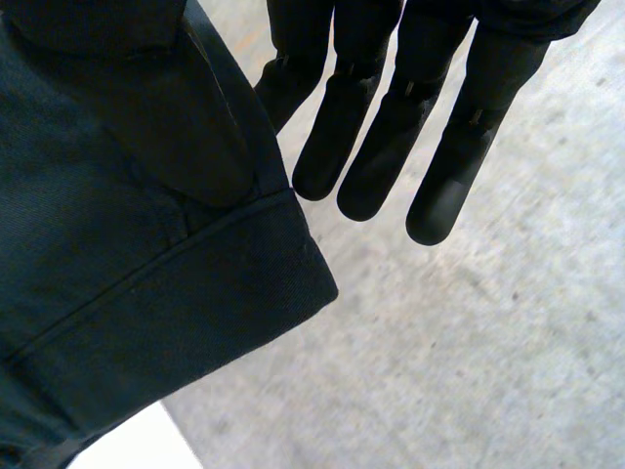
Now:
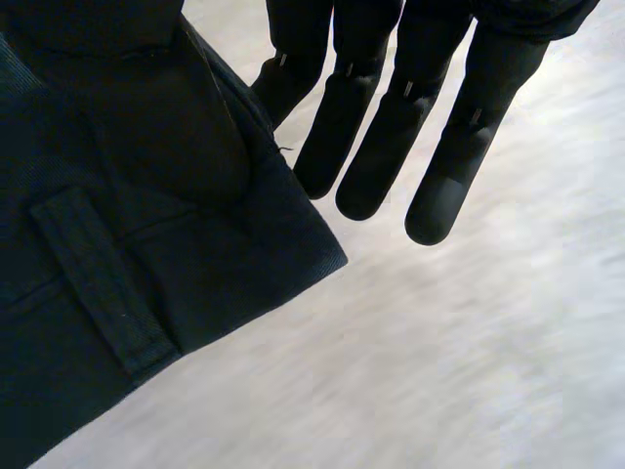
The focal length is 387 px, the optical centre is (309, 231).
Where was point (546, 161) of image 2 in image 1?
[540, 184]
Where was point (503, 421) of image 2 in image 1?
[507, 413]
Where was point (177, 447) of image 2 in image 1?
[263, 434]
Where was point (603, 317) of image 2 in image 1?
[599, 321]
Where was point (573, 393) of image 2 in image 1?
[571, 388]
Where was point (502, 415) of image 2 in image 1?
[506, 408]
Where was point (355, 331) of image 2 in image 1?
[380, 347]
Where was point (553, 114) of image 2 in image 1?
[545, 138]
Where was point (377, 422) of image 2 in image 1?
[403, 415]
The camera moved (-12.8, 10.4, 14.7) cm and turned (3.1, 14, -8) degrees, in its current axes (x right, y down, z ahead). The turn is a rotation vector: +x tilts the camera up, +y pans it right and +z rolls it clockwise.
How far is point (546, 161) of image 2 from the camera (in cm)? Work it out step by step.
In image 1: (540, 184)
Lens distortion: small
Corrected for the turn = (540, 184) rotated by (-3.1, -14, 8) degrees = (428, 232)
Shift in x = 428 − 546 = -118 px
Pixels from centre = 428 − 309 = 119 px
Depth = (focal length × move right − pixels from centre × move ahead) ÷ shift = (387 × (-12.8) − 119 × 14.7) ÷ (-118) = (-4953.6 − 1749.3) ÷ (-118) = -6702.9 ÷ (-118) = 56.8 cm
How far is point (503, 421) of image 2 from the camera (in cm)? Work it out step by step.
In image 1: (507, 413)
Lens distortion: small
Corrected for the turn = (507, 413) rotated by (-3.1, -14, 8) degrees = (377, 442)
Shift in x = 377 − 503 = -126 px
Pixels from centre = 377 − 309 = 68 px
Depth = (focal length × move right − pixels from centre × move ahead) ÷ shift = (387 × (-12.8) − 68 × 14.7) ÷ (-126) = (-4953.6 − 999.6) ÷ (-126) = -5953.2 ÷ (-126) = 47.2 cm
